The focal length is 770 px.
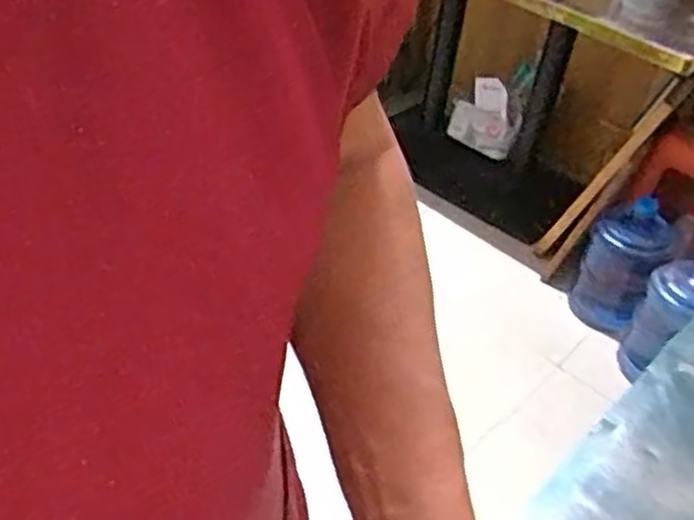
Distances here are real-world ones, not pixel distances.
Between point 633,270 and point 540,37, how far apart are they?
765 mm

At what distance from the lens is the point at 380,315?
1.259 ft

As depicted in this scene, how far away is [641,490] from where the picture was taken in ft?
2.29

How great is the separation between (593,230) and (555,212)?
27.0 cm

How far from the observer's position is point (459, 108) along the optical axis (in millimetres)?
2357

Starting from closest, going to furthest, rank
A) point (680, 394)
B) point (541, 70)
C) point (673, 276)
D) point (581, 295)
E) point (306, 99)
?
point (306, 99)
point (680, 394)
point (673, 276)
point (581, 295)
point (541, 70)

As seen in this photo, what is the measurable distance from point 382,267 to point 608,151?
1.97 metres

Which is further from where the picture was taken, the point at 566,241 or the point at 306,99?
the point at 566,241

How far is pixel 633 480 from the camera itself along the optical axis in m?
0.71

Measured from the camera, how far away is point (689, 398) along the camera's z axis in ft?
2.56

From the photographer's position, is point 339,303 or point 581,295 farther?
point 581,295

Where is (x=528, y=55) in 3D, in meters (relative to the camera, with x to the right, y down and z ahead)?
(0.531, -0.598, 2.240)

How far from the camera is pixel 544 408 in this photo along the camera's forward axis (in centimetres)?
188.6

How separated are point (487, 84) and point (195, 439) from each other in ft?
7.02

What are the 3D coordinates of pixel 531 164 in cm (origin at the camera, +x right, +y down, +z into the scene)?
(55.3, -28.7, 229.1)

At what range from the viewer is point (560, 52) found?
2.21 meters

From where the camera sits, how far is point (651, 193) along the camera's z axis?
6.028 ft

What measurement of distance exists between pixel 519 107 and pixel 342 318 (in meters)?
2.03

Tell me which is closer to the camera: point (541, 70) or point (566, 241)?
point (566, 241)

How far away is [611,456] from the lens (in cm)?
72.3

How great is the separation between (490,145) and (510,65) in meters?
0.24

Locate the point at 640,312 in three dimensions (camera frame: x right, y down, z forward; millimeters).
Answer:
(683, 122, 1780)

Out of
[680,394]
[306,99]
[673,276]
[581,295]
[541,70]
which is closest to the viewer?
[306,99]
